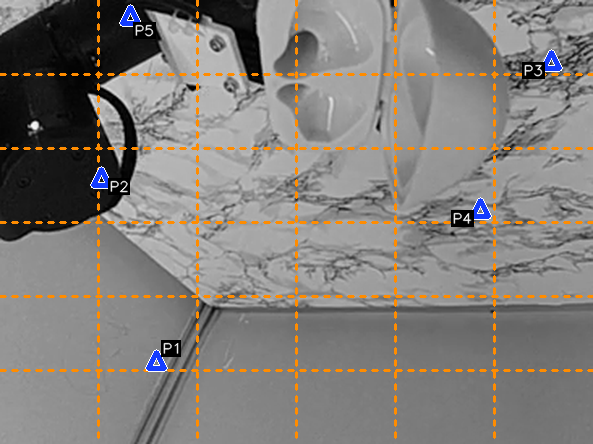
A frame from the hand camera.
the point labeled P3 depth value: 33 centimetres
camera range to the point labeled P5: 27 centimetres
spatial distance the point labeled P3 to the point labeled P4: 18 centimetres
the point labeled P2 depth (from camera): 25 centimetres
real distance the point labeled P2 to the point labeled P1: 75 centimetres
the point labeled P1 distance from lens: 93 centimetres
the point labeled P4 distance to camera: 48 centimetres
